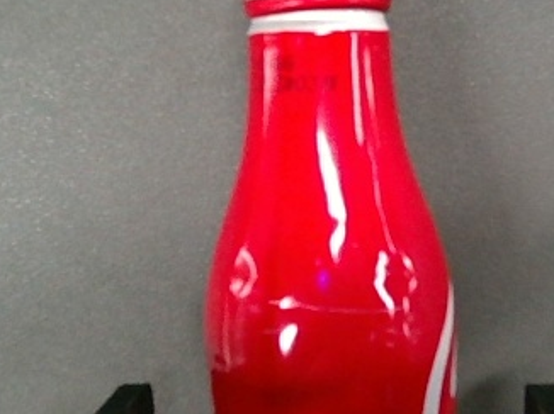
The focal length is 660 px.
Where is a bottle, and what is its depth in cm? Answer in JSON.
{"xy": [328, 292], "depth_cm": 11.3}
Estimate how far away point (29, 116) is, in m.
0.156
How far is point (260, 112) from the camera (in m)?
0.121
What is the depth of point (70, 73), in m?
0.154
